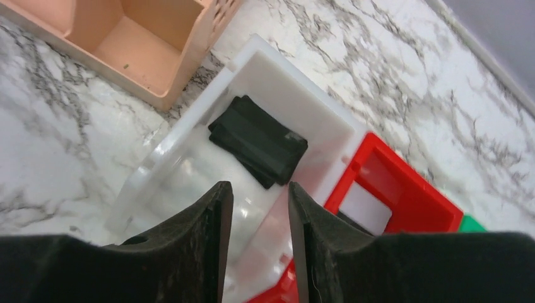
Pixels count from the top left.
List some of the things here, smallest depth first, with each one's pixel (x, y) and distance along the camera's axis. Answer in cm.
- green object: [468, 224]; 24.6 cm
- white plastic bin: [185, 165]; 25.4 cm
- beige plastic bin: [151, 49]; 25.7 cm
- red plastic bin: [416, 206]; 26.2 cm
- white rectangular object: [358, 204]; 29.9 cm

